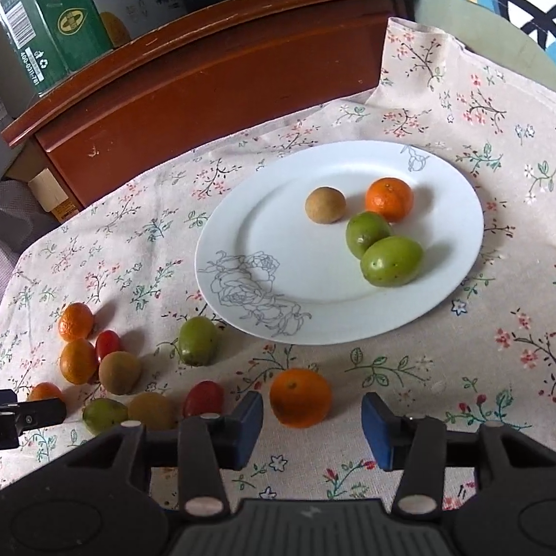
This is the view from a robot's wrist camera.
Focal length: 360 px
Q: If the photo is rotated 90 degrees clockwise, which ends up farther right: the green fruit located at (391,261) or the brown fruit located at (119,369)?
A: the green fruit
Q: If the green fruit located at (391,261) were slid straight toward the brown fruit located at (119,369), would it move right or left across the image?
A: left
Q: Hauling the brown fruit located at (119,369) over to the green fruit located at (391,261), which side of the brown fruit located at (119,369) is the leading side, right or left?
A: right
